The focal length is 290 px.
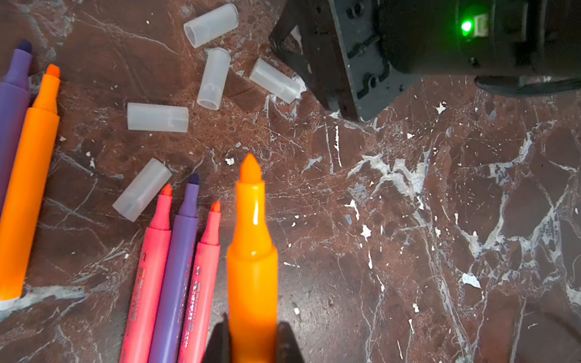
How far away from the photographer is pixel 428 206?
11.26 inches

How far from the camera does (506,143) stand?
0.345m

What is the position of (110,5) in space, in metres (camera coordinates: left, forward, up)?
(0.115, 0.168, 0.104)

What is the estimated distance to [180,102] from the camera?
0.186 metres

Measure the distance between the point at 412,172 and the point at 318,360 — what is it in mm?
169

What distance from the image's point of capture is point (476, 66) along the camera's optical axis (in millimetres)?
123

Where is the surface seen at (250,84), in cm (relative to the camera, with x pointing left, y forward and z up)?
(3.1, 21.0, 6.7)

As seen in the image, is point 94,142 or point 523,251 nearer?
point 94,142

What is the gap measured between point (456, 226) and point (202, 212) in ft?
0.804

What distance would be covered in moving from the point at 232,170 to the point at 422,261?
0.191 metres

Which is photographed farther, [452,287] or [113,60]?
[452,287]

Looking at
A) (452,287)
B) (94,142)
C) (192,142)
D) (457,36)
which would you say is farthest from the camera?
(452,287)

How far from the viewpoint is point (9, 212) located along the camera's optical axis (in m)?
0.131

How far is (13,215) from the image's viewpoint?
0.432ft

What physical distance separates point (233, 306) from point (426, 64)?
0.409 feet

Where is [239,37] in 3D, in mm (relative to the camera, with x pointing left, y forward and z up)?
(39, 208, 99)

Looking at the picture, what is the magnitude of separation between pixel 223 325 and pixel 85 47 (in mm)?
176

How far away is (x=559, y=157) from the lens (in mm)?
391

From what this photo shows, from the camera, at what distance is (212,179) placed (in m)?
0.194

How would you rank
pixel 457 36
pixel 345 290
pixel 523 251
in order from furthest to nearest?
1. pixel 523 251
2. pixel 345 290
3. pixel 457 36

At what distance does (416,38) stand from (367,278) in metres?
0.179

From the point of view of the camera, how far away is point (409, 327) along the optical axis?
0.268m

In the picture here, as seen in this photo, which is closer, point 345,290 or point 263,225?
point 263,225
